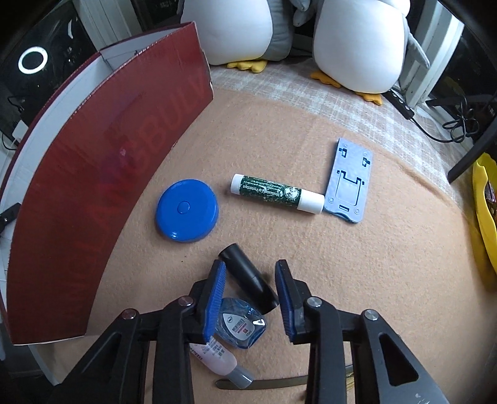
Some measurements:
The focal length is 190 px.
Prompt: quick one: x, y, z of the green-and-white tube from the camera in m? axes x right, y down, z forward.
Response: (-0.003, -0.022, 0.140)

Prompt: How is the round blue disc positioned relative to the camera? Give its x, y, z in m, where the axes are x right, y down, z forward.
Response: (-0.046, -0.002, 0.137)

